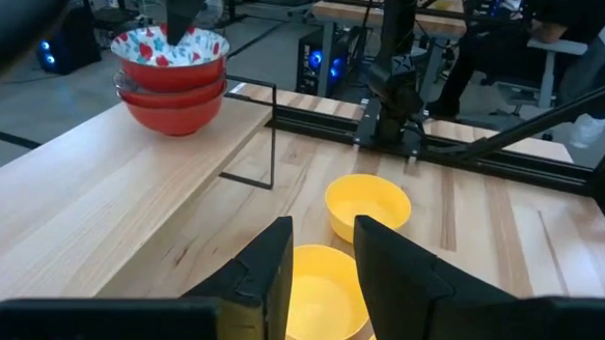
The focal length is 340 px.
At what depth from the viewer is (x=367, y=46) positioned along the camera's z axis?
3.07 metres

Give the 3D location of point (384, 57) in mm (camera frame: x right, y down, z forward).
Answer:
(133, -183, 551)

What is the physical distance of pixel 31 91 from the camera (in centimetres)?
258.9

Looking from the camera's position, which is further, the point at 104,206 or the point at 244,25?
the point at 244,25

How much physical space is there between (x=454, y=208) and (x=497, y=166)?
0.15 meters

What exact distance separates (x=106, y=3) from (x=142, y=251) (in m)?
4.73

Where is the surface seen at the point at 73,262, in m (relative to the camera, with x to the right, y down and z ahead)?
(-0.169, 0.069, 0.242)

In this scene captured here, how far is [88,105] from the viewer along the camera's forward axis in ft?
8.08

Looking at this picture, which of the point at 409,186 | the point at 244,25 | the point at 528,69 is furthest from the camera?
the point at 244,25

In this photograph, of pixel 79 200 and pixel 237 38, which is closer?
pixel 79 200

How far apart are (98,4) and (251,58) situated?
2097 millimetres

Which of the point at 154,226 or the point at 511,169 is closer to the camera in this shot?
the point at 154,226

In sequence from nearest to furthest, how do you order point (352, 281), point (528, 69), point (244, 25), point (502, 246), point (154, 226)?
point (154, 226) < point (352, 281) < point (502, 246) < point (528, 69) < point (244, 25)

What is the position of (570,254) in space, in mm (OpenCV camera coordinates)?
(376, 119, 472)

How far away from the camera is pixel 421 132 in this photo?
649mm

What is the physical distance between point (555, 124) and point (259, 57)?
3.15 metres

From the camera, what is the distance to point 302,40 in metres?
2.50

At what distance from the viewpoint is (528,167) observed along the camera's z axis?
0.61m

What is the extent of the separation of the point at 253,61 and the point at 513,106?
226.8 cm

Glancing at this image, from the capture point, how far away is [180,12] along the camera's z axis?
378mm

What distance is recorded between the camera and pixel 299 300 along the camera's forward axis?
1.272 ft

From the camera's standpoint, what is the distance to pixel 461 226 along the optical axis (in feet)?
1.66

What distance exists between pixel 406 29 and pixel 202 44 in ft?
1.03
